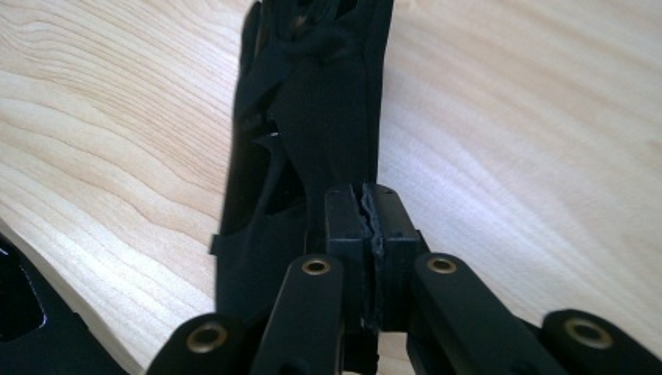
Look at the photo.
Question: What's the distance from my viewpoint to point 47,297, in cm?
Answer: Depth: 15.9 cm.

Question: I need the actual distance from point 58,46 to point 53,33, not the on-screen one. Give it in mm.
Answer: The distance is about 11 mm.

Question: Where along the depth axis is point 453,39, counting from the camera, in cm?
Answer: The depth is 20.0 cm.

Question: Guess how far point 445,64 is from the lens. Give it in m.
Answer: About 0.195 m.

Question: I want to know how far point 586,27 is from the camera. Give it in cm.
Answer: Approximately 19.8 cm.

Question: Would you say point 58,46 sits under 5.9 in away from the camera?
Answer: No.

